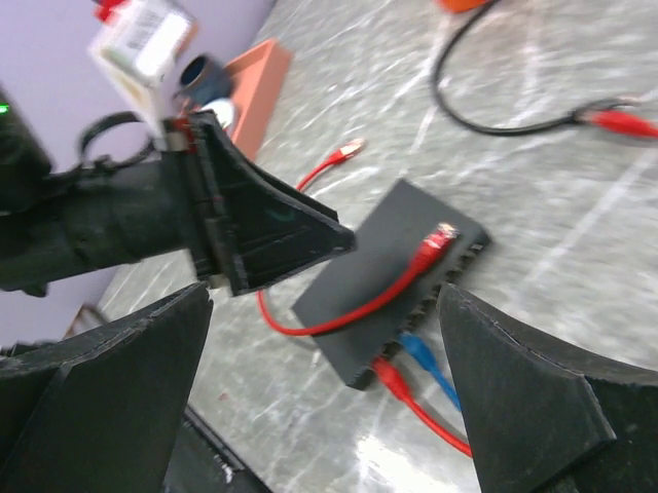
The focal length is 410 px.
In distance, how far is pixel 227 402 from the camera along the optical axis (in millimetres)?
406

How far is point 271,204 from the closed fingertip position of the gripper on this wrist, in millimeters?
91

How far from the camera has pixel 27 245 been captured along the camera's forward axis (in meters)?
0.202

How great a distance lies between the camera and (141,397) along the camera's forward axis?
100 millimetres

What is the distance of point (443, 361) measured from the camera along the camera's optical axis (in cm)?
29.5

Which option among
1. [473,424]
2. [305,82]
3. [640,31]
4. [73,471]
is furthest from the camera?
[305,82]

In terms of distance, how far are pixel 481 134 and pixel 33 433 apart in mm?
376

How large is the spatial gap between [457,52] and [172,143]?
0.353 m

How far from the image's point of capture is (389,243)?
34.1 cm

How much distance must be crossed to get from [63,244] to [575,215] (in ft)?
1.056

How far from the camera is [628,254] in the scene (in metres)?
0.255

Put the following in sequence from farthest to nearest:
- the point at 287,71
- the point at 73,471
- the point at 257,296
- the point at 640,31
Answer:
the point at 287,71 → the point at 257,296 → the point at 640,31 → the point at 73,471

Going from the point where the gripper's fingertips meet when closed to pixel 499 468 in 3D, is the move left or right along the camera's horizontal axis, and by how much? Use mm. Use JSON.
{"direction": "right", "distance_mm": 44}

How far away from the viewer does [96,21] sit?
25.79 inches

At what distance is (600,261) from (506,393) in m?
0.221

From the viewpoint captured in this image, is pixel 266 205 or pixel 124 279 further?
pixel 124 279

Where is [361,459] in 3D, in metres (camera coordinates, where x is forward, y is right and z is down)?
(0.299, 0.018, 0.161)

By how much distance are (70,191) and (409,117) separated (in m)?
0.330

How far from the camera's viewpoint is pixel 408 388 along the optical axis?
0.988 ft

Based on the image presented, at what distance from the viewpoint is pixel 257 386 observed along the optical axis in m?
0.393

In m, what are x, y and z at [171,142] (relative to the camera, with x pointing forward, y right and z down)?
(0.201, -0.083, -0.051)

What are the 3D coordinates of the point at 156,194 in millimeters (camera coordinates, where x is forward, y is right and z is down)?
(218, -98, -27)

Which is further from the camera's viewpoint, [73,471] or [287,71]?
[287,71]

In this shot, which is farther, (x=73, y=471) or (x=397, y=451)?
(x=397, y=451)

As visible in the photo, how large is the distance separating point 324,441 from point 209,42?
2.510 ft

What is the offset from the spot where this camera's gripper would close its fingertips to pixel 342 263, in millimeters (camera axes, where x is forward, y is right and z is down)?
(212, 11, -1)

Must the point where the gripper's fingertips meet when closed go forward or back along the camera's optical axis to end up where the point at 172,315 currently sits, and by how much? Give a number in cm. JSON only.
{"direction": "back", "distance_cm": 3.2}
